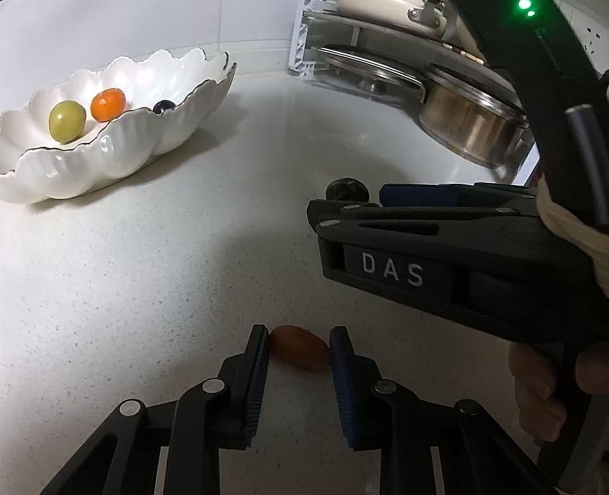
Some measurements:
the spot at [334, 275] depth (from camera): 9 centimeters
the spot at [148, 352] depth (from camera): 11 centimeters
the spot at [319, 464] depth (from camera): 9 centimeters
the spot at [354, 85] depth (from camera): 45 centimeters
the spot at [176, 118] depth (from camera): 16 centimeters
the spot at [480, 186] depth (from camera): 13 centimeters
